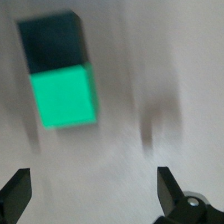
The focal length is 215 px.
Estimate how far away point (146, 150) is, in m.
0.18
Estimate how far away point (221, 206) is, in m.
0.19
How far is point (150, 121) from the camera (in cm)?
17.7
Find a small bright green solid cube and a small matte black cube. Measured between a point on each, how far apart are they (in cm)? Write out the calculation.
Small bright green solid cube: pixel (64, 97), depth ≈ 13.4 cm
Small matte black cube: pixel (52, 41), depth ≈ 12.8 cm
Offset across the image ≈ 3.4 cm
Depth offset = 13.4 - 12.8 = 0.6 cm
Distance = √(offset across the image² + depth offset²) = √(3.4² + 0.6²) = 3.5 cm
